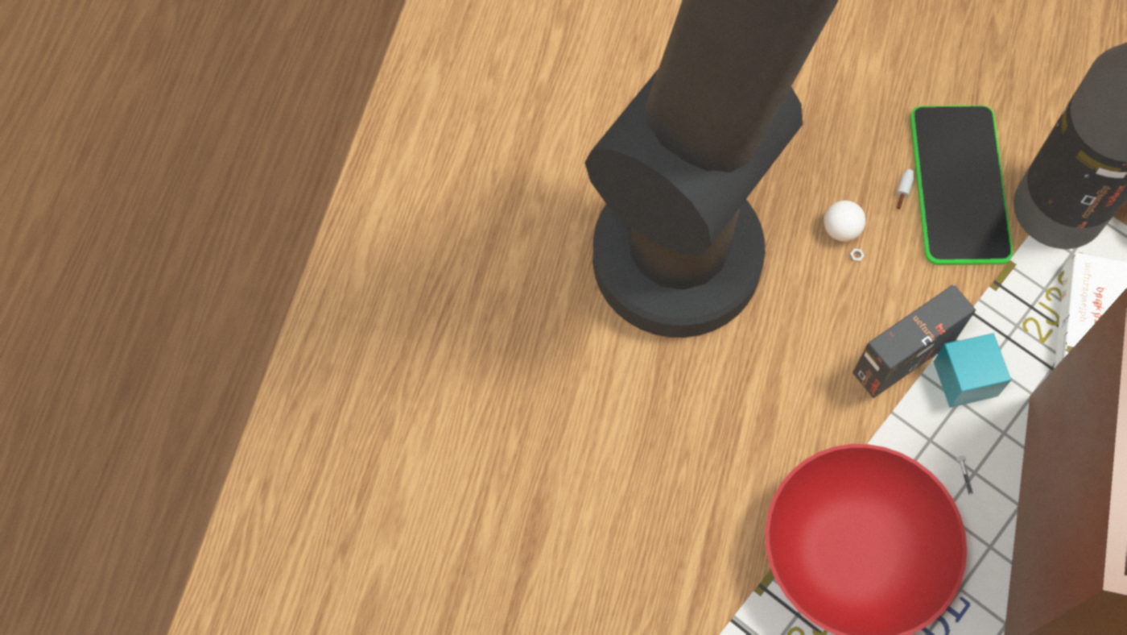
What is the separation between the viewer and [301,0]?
237.9cm

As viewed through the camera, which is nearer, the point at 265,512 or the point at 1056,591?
the point at 1056,591

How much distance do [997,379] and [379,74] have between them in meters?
0.570

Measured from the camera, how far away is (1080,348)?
1009 mm

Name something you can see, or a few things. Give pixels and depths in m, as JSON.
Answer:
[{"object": "bolt", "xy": [964, 473], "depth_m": 1.102}, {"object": "cube", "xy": [972, 370], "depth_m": 1.096}]

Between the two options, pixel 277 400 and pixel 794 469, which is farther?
pixel 277 400

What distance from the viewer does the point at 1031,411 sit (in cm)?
111.3

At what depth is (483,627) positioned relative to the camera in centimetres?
106.9

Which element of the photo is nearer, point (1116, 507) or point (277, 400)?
point (1116, 507)

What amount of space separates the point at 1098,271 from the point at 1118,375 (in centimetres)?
25.2

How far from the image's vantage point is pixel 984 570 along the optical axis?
107.9 cm

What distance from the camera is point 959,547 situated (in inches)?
41.28

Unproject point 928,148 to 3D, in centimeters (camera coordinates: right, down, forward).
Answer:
(30.4, -14.0, 120.4)

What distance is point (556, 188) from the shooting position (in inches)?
47.38

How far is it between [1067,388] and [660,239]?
12.06 inches

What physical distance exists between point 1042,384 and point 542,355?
0.383 metres

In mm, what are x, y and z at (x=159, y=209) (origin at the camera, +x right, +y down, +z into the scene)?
(-624, -166, 2238)

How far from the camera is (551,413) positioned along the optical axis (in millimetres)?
1130
